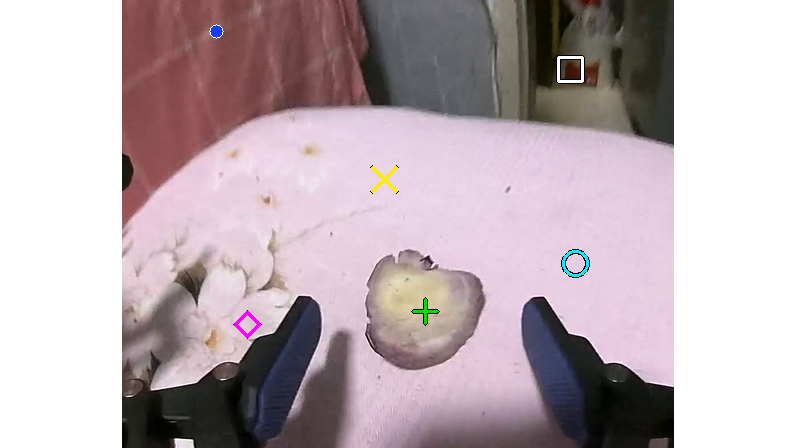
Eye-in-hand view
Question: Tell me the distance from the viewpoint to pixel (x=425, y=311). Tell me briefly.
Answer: 12.9 cm from the camera.

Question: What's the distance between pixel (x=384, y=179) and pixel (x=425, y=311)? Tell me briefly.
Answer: Roughly 9.9 cm.

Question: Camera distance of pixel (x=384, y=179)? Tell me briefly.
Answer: The camera is 20.6 cm from pixel (x=384, y=179).

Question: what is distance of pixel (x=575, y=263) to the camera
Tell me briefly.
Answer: It's 13.6 cm away.

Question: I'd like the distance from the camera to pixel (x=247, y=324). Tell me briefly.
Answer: 14.8 cm from the camera.

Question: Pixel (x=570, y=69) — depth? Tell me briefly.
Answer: About 120.7 cm from the camera.

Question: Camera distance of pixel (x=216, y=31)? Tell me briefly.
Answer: I'd say 29.6 cm.

